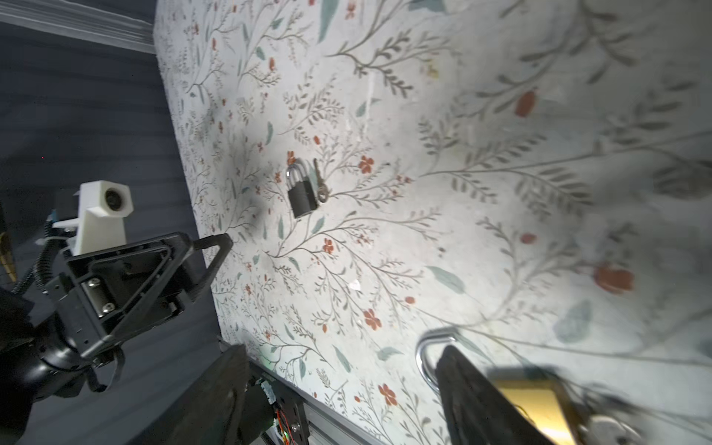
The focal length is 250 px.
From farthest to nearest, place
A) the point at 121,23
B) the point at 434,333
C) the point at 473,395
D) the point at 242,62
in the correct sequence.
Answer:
the point at 121,23 → the point at 242,62 → the point at 434,333 → the point at 473,395

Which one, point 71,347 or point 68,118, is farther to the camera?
point 68,118

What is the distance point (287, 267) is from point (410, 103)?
22.8cm

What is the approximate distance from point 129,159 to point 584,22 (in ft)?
2.532

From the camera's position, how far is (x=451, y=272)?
158 millimetres

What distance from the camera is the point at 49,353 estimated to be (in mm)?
207

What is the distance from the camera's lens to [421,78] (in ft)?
0.492

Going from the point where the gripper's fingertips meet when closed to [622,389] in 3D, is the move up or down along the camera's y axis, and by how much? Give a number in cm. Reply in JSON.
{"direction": "down", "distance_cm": 2.0}

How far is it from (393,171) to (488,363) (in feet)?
0.417

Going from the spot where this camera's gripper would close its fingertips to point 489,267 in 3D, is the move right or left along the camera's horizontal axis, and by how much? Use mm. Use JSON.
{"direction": "right", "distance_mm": 84}

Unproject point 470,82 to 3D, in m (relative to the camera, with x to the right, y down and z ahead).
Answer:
(0.068, -0.067, 0.132)

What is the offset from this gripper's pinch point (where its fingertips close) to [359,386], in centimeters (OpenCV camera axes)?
(1.7, 10.6, 15.2)

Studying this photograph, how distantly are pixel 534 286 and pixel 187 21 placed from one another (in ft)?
1.871

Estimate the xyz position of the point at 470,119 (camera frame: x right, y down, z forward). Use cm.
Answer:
(6.9, -4.9, 13.5)

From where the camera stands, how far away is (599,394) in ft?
0.378

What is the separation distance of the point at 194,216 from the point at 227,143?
0.992 feet

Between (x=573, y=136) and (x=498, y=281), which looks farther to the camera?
(x=498, y=281)

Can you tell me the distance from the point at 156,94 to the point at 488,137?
79.6 centimetres

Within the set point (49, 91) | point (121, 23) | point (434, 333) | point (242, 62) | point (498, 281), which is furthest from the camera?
point (121, 23)

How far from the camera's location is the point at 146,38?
63.1 cm

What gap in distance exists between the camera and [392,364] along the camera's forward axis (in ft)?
0.683

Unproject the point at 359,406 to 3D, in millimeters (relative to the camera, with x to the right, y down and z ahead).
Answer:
(17, 178, 251)

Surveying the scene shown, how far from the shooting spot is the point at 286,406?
0.366 m

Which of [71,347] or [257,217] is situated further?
[257,217]

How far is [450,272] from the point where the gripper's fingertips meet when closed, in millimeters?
95

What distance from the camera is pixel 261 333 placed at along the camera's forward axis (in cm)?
41.3

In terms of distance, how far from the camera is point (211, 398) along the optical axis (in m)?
0.071
